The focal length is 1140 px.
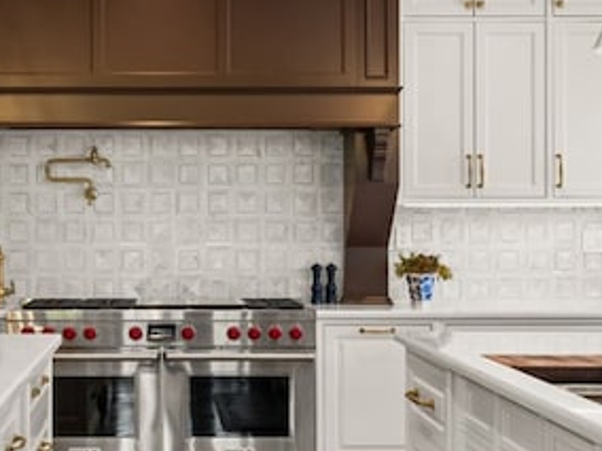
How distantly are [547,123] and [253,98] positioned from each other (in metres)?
1.50

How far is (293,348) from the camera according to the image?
5488mm

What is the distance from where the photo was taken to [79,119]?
5.41 m

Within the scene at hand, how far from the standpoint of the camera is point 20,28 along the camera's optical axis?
5381 millimetres

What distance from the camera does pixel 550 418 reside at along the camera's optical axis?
2701mm

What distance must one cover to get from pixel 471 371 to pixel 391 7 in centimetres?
275

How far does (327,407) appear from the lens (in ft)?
18.1

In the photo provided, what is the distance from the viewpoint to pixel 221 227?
19.7ft

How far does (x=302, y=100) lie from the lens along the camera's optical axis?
5573mm

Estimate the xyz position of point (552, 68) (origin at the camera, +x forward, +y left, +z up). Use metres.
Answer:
(5.89, -1.24, 0.78)

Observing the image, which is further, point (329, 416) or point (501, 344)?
point (329, 416)

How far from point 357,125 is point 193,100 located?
0.80 meters

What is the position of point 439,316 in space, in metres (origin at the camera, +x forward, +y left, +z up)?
(5.54, -0.65, -0.43)

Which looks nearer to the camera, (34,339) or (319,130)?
(34,339)

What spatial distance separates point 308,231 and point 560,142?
1335 mm

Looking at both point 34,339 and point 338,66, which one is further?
point 338,66

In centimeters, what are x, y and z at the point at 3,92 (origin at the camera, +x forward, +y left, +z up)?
(536, 143, 64)

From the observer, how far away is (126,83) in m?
5.44

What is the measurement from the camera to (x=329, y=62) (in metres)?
5.59

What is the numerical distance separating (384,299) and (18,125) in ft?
6.61

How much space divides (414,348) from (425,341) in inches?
3.7
